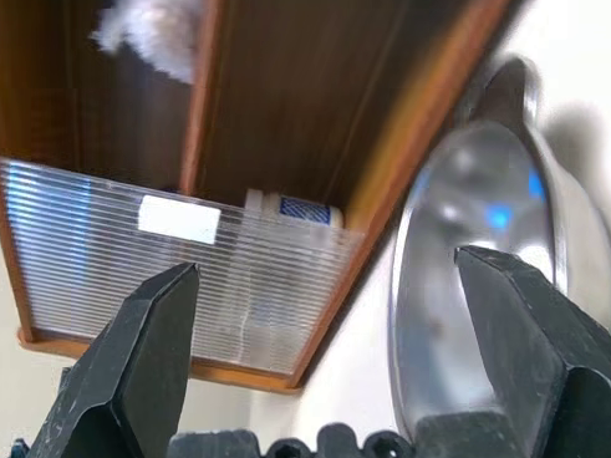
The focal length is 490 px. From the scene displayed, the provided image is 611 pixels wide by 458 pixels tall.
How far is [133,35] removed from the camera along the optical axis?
337 millimetres

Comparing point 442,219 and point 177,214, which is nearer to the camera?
point 442,219

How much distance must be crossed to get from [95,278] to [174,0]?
0.912ft

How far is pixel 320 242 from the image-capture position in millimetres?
441

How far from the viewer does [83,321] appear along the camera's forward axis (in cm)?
51.7

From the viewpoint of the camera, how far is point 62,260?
45.5 cm

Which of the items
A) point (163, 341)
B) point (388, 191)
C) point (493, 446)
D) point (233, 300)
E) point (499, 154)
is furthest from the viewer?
point (233, 300)

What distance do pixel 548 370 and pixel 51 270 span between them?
0.482 meters

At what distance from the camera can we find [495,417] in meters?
0.066

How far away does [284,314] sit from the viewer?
513mm

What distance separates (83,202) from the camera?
1.341 ft

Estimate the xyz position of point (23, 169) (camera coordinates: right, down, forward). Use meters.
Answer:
(-0.233, -0.049, 0.387)

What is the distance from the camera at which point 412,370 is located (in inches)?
9.83

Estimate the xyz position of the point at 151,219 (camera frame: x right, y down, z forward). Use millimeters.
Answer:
(-135, -8, 422)

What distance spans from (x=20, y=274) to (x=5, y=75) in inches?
7.84

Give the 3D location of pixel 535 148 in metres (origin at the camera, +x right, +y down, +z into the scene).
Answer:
(0.076, -0.027, 0.169)

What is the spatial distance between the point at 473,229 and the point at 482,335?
0.153 metres

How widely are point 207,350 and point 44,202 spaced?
9.67 inches

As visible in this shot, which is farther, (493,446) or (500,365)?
(500,365)

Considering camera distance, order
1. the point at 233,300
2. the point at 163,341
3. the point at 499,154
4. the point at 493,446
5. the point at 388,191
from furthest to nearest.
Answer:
the point at 233,300
the point at 388,191
the point at 499,154
the point at 163,341
the point at 493,446

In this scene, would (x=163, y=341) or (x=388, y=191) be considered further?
(x=388, y=191)

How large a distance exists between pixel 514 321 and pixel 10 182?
1.381ft

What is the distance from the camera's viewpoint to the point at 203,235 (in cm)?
43.5
